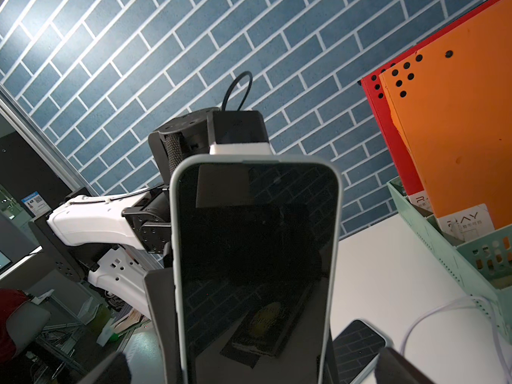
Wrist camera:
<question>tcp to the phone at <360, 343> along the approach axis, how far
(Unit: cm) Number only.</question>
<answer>21.9</answer>
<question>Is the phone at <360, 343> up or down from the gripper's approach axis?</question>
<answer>down</answer>
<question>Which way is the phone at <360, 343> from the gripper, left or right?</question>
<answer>right</answer>
